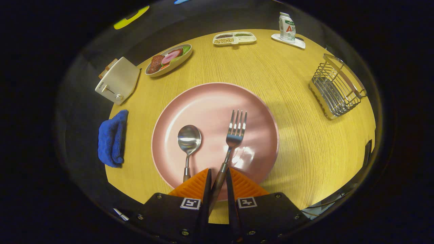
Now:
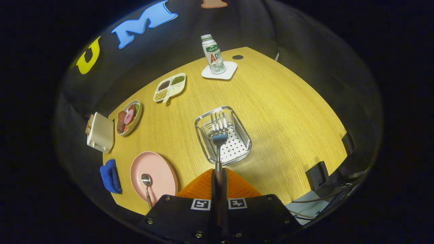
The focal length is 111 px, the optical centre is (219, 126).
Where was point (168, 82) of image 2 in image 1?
[230, 35]
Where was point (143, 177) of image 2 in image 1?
[183, 132]
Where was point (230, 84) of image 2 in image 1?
[303, 52]
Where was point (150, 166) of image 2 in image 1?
[205, 112]
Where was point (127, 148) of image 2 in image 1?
[154, 93]
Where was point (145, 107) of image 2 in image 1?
[197, 50]
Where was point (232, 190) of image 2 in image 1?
on the gripper
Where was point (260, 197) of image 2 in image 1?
on the gripper
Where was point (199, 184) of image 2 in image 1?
on the gripper
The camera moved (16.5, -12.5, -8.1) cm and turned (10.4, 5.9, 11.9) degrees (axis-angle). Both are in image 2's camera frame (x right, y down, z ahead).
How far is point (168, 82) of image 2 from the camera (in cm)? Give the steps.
Same point in image 1: (230, 35)
Lens distortion: too large to triangulate
Depth by eye ≈ 44.5 cm
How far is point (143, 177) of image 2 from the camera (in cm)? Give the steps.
Same point in image 1: (183, 132)
Lens distortion: too large to triangulate
Depth by eye ≈ 25.2 cm
